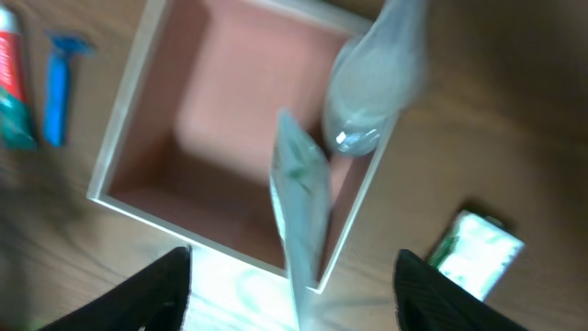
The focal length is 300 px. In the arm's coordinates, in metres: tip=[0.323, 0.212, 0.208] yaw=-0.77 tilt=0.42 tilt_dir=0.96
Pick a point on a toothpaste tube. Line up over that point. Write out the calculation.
Toothpaste tube: pixel (15, 115)
Going straight down, the gripper lands at: (306, 195)
Offset right in the picture ≈ -0.308 m
Offset up in the picture ≈ 0.082 m
Picture right, in the arm's axes = (cos(yaw), sin(yaw)) = (cos(-0.77), sin(-0.77)) = (0.718, -0.696)
Picture up, in the arm's axes = (-sin(yaw), cos(yaw)) = (0.696, 0.718)
Move = offset right · picture right + offset up · picture up = -0.308 · (0.718, -0.696) + 0.082 · (0.696, 0.718) = (-0.164, 0.273) m
New position = tip + move = (0.323, 0.212) + (-0.164, 0.273) = (0.159, 0.485) m
Length of the move = √((-0.164)² + 0.273²) = 0.318 m
Lined up already (within 0.02 m)? 0.318 ≥ 0.02, so no
